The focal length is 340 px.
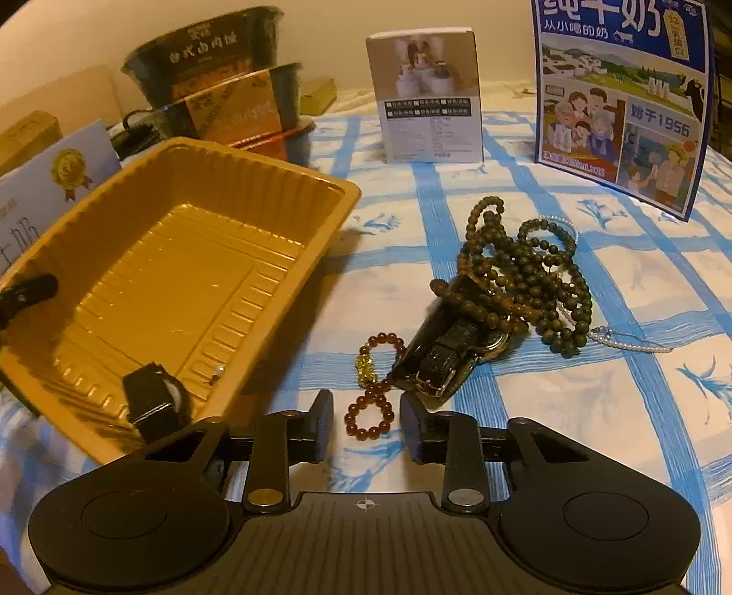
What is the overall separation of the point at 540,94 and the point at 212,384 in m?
0.467

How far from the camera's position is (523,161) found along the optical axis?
386 millimetres

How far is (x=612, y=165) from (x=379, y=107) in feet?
0.989

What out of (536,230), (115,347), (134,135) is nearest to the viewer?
(115,347)

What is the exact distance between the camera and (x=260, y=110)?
337 millimetres

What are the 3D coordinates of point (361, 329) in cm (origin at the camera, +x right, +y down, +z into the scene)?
(-0.2, 0.9, 22.3)

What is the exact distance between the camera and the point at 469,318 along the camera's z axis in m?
0.181

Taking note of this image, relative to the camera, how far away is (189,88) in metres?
0.286

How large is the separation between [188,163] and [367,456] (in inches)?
11.86

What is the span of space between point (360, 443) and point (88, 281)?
25.5cm

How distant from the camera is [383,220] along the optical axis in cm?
32.1

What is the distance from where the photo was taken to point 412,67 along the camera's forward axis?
32.9 cm

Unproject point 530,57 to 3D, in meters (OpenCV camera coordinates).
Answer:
(0.578, -0.902, 0.830)

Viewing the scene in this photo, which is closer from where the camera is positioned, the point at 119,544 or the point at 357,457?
the point at 119,544

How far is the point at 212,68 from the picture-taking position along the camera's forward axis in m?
0.282

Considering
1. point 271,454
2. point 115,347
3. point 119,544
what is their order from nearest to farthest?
point 119,544, point 271,454, point 115,347

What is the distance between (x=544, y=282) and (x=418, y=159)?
0.290m

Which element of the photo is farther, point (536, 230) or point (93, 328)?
point (536, 230)

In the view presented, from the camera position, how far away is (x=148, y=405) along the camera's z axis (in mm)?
146

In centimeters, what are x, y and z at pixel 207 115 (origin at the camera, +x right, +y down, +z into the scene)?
(-18.0, -23.0, 31.1)

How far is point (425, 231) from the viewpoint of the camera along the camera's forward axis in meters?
0.296

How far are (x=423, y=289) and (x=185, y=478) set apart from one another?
0.208 meters
